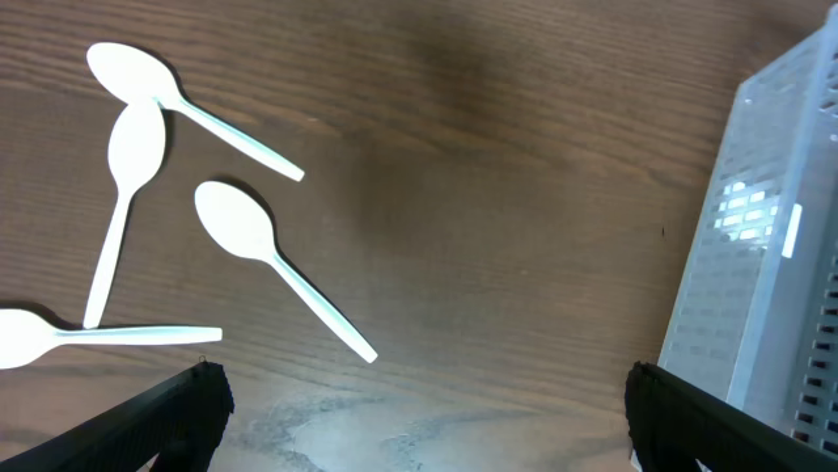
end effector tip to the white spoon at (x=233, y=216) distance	248mm
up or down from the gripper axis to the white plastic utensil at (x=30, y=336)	down
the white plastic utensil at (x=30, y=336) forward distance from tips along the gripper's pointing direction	149mm
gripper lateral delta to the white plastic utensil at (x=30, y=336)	259mm left
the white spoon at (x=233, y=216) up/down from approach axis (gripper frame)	47mm down
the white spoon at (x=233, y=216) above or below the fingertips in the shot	above
